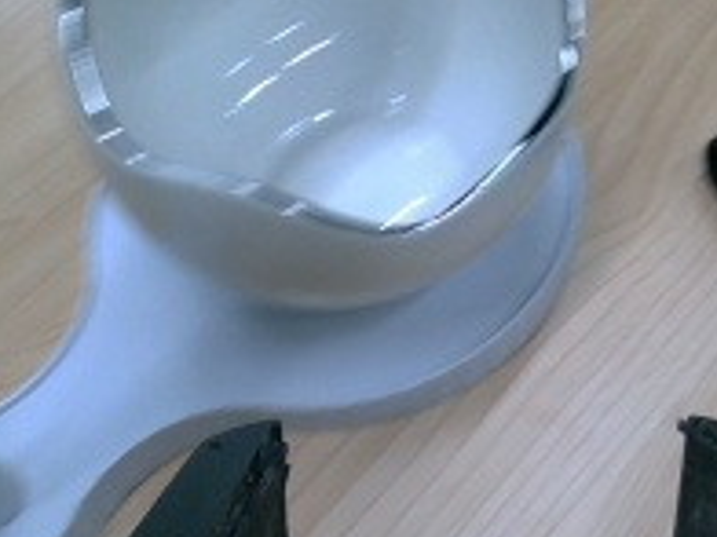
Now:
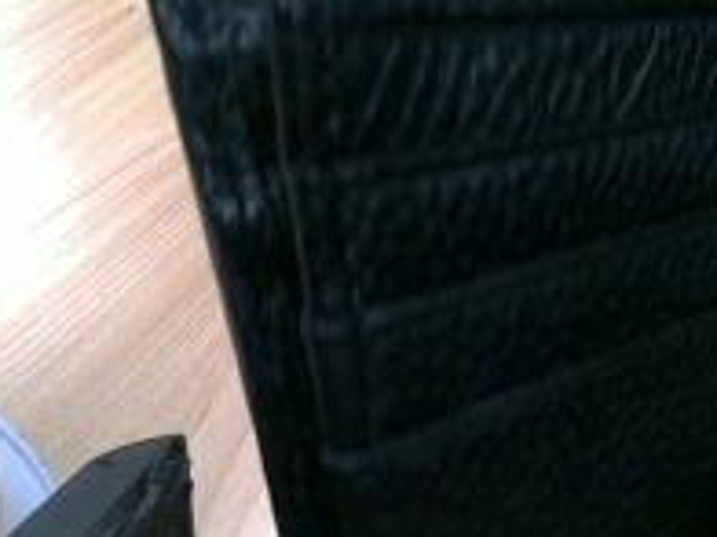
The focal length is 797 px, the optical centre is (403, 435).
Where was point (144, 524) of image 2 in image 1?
on the gripper
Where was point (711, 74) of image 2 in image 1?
out of view
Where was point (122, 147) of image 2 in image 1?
out of view
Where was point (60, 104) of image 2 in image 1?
out of view
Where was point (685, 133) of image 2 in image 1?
out of view
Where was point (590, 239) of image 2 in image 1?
out of view
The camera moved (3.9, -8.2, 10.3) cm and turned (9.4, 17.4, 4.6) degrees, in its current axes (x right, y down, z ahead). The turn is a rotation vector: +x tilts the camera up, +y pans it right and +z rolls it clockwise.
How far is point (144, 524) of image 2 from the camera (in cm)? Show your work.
Same point in image 1: it moves with the camera, so can't triangulate
Depth ≈ 8.2 cm
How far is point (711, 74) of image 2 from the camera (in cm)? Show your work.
Same point in image 1: out of view, so can't triangulate
Depth ≈ 7.7 cm
